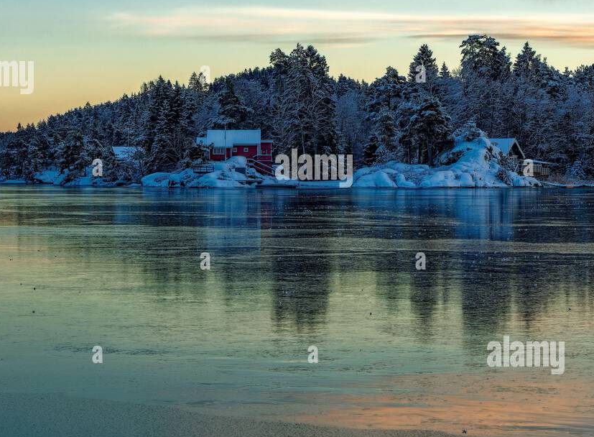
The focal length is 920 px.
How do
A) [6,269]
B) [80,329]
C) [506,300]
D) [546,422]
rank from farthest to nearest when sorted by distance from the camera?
[6,269] → [506,300] → [80,329] → [546,422]

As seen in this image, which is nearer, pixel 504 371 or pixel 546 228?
pixel 504 371

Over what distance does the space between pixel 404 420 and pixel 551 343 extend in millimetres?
4890

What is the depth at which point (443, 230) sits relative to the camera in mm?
39469

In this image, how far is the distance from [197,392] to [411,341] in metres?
4.29

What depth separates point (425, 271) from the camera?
23.6 metres

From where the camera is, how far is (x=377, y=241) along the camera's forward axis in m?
33.3

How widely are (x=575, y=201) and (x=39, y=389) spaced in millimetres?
68119

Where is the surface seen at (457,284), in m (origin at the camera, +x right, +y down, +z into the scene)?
(3.65, 1.51, 20.86)

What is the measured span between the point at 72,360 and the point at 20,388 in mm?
1620

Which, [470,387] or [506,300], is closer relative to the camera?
[470,387]

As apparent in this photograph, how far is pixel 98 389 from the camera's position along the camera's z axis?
452 inches

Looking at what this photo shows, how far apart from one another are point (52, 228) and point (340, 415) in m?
32.2

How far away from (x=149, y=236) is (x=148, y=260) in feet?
30.6

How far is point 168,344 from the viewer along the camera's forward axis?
46.5 ft

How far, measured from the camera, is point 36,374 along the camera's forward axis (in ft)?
40.5

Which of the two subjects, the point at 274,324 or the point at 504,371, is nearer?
the point at 504,371

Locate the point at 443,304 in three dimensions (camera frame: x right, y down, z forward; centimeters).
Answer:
(286, 168, 1798)

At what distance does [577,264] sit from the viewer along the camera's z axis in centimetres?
2492

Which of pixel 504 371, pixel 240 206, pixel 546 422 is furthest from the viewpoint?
pixel 240 206

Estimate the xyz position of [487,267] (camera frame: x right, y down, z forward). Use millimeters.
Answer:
(5048, 1305, 24361)

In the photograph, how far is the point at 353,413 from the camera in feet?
33.5

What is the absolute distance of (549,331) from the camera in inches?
592
